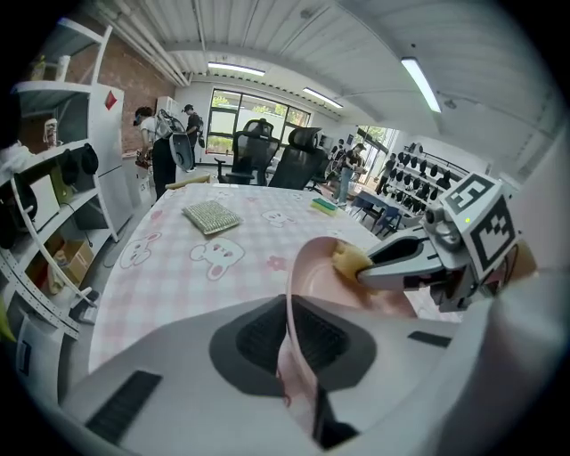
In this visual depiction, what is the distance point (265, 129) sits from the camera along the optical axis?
1118mm

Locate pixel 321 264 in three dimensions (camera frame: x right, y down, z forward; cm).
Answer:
(4.5, 4.5, 16.0)

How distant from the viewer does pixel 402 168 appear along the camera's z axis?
230.3 cm

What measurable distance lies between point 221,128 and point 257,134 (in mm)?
3958

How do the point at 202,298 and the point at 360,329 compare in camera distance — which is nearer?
the point at 360,329

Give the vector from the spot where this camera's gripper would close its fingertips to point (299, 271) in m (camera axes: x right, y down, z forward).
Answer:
(0.008, -0.007, 0.032)

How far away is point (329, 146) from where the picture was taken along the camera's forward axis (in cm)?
439.5

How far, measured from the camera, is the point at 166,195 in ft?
1.07

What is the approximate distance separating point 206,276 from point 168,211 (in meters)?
0.22

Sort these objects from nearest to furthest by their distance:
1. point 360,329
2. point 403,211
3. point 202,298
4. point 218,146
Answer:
point 360,329 → point 202,298 → point 403,211 → point 218,146

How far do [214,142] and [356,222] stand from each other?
16.952ft

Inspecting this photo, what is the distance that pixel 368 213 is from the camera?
237.5 cm

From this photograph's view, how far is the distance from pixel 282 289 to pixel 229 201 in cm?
29.7

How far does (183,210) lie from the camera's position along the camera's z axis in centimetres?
26.5

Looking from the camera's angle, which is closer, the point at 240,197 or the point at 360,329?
the point at 360,329

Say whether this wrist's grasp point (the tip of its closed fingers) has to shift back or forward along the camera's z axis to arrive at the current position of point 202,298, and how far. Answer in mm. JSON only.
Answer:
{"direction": "forward", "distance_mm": 31}

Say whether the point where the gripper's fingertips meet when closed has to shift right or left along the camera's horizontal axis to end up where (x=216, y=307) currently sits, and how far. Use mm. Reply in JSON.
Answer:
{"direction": "left", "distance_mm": 90}

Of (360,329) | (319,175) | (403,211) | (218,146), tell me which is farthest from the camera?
(218,146)

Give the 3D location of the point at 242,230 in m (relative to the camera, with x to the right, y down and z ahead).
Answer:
(-0.089, 0.003, 0.276)

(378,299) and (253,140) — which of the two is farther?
(253,140)

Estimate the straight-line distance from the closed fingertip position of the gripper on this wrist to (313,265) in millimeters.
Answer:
53

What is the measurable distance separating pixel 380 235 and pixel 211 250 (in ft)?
9.56

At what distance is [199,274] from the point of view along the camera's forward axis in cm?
16.6

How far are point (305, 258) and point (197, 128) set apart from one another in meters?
4.27

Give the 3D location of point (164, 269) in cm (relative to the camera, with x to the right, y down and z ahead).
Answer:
(-17.6, 5.9, 15.3)

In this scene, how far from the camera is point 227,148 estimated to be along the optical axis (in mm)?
4044

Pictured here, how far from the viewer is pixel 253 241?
0.836 feet
